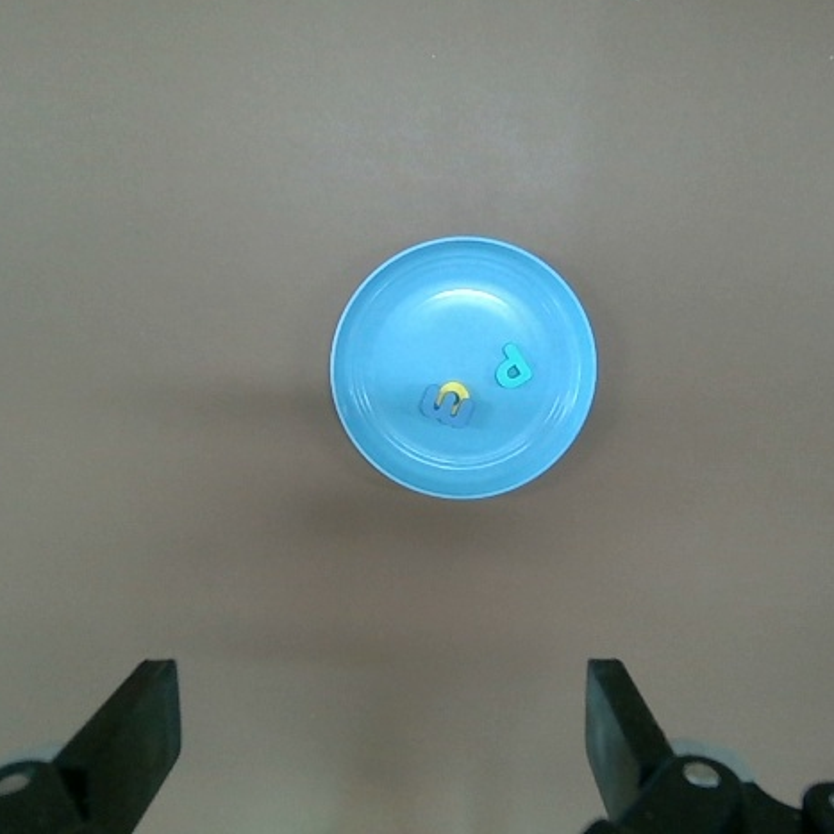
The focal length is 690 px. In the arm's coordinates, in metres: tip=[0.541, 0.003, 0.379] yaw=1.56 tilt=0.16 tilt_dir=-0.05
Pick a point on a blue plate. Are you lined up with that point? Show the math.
Blue plate: pixel (465, 359)
Going straight down, the gripper lands at: (418, 372)
Offset right in the image ≈ 0.037 m
Offset up in the image ≈ 0.008 m
Image right, in the arm's axes = (cos(yaw), sin(yaw)) = (cos(1.56), sin(1.56)) = (0.011, 1.000)
Image up, in the arm's axes = (-sin(yaw), cos(yaw)) = (-1.000, 0.011)
Move = offset right × image right + offset up × image up = 0.037 × (0.011, 1.000) + 0.008 × (-1.000, 0.011) = (-0.008, 0.037) m
New position = tip + move = (0.541, 0.003) + (-0.008, 0.037) = (0.533, 0.040) m
Distance to move = √((-0.008)² + 0.037²) = 0.038 m
Lined up (within 0.02 m)? 0.038 ≥ 0.02, so no
